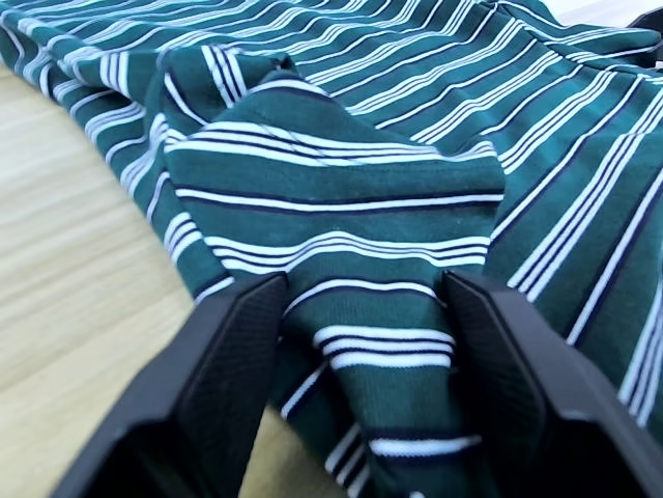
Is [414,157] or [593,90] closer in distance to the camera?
[414,157]

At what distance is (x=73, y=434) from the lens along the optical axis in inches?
3.61

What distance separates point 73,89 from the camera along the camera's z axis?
0.157 metres

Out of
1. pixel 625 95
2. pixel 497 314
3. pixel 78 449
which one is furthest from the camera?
pixel 625 95

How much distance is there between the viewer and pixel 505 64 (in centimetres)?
20.6

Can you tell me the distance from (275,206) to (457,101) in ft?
0.440

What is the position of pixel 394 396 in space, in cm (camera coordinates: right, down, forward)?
(1.4, 3.0, 7.4)

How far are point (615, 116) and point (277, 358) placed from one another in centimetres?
22.4

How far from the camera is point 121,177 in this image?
135mm

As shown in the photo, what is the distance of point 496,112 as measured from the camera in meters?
0.175

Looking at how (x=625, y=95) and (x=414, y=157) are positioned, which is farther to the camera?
(x=625, y=95)

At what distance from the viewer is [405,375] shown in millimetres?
76

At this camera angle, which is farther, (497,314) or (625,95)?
(625,95)

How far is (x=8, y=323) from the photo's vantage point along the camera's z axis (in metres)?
0.105

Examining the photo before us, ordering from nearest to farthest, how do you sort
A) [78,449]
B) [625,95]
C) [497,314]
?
[497,314], [78,449], [625,95]

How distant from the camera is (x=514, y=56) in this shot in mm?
211

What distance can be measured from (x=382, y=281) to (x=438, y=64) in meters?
0.176

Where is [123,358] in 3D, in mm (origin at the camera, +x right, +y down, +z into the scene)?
(-70, 30, 104)

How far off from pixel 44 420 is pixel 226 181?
92 millimetres

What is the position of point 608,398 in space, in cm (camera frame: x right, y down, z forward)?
(4.6, 2.2, 5.3)

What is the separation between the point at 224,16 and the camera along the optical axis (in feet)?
0.715

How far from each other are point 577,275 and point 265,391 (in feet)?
0.362

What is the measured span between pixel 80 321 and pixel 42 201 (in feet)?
0.211
